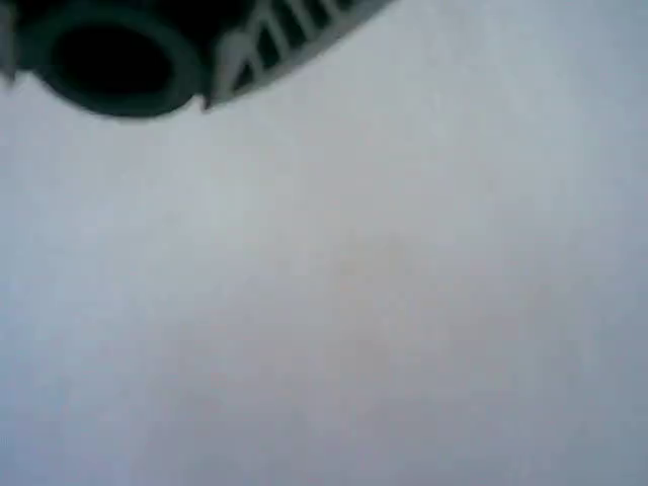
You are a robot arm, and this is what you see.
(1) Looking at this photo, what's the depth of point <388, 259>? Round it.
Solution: About 0.22m.
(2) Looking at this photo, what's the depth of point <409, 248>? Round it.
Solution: About 0.22m.
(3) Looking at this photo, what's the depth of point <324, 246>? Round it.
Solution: About 0.23m.
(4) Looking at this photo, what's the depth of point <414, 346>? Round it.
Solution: About 0.23m.
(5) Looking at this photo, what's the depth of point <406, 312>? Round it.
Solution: About 0.23m.
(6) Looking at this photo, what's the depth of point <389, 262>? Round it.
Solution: About 0.22m.
